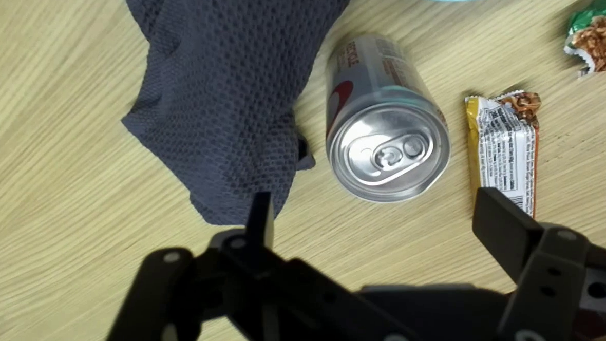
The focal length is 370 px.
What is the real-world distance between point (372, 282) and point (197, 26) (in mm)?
291

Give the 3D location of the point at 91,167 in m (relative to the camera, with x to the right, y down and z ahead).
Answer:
(-0.175, -0.003, 0.310)

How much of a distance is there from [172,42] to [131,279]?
0.265m

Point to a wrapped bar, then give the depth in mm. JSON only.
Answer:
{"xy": [508, 151], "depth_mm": 255}

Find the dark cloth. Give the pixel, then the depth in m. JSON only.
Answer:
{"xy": [228, 84], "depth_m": 0.196}

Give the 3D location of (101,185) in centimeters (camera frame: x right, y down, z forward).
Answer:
(-17.2, 1.3, 32.1)

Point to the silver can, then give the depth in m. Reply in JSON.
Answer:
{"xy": [389, 151], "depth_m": 0.165}

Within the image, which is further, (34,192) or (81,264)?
(81,264)

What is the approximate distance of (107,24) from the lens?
243mm

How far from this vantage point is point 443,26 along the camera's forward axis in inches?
9.30

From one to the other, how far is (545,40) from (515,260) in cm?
17.9

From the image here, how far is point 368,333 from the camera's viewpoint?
71 mm

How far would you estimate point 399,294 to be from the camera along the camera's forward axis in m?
0.091

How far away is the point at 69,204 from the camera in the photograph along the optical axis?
1.097 ft

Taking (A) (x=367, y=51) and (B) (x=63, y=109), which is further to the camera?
(B) (x=63, y=109)

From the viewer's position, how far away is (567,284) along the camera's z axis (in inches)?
3.30

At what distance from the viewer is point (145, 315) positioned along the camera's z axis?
0.084m

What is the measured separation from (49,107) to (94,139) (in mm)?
38

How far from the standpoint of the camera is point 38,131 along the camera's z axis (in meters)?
0.293

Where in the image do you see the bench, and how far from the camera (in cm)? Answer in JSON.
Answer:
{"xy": [38, 197], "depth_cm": 33.1}

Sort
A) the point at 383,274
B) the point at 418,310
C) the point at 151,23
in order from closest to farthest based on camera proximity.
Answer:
the point at 418,310, the point at 151,23, the point at 383,274
